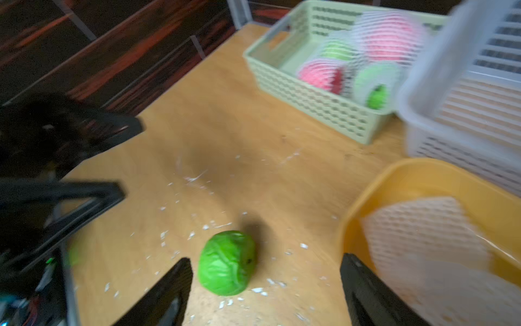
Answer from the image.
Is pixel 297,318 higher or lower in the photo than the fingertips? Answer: lower
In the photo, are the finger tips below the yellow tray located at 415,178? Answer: yes
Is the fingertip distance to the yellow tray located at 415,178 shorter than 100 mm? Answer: no
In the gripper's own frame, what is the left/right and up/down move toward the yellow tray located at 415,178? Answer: right 181 mm, down 27 mm
